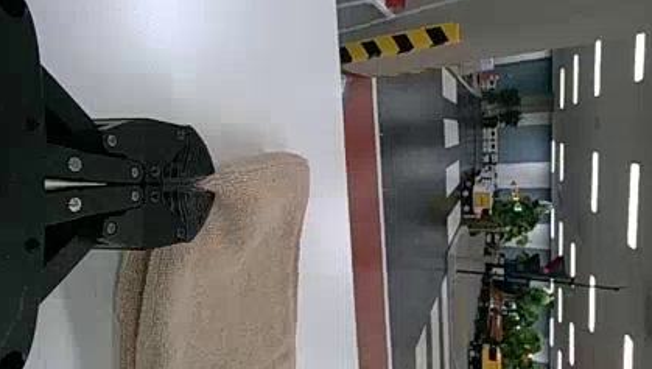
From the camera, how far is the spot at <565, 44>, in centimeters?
211.6
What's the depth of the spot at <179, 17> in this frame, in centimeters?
25.1
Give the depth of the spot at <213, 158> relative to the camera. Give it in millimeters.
283
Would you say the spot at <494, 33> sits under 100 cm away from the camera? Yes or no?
no
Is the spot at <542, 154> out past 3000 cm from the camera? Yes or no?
no
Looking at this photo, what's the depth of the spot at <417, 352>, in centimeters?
427.1
